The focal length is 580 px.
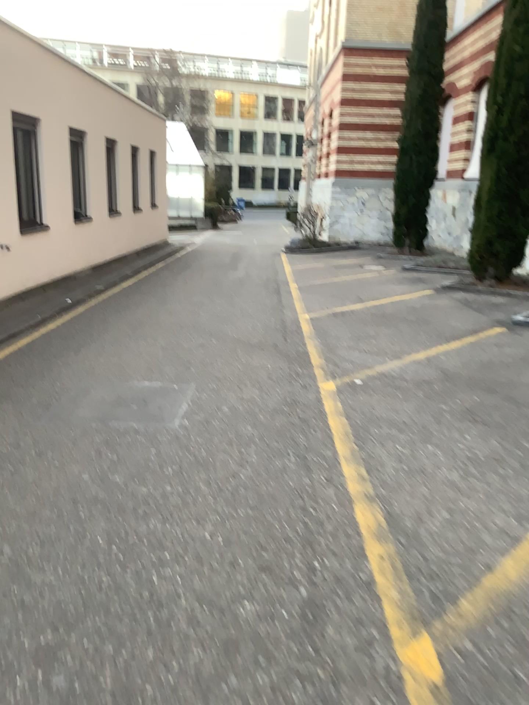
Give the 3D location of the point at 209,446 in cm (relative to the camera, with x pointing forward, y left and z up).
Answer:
(381, 35, -66)

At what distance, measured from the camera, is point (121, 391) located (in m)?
4.83

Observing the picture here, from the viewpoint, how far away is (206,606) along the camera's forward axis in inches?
91.1

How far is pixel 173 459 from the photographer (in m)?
3.61

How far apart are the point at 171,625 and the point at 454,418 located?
2.86m

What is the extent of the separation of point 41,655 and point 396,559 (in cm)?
151

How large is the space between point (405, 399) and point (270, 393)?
43.7 inches

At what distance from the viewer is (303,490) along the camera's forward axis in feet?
10.7

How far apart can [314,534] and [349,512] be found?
0.30 metres

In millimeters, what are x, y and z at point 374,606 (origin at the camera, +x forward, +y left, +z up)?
(2328, -444, -1042)

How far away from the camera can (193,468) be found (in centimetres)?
350

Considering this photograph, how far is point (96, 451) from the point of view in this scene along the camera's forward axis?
12.1ft

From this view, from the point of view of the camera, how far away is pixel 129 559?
103 inches

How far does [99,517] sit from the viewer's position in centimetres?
294

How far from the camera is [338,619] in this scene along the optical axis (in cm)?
225

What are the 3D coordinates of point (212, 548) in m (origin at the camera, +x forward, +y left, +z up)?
(2.70, 0.24, -0.94)

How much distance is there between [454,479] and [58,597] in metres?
2.22

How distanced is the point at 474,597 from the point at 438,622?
0.78ft
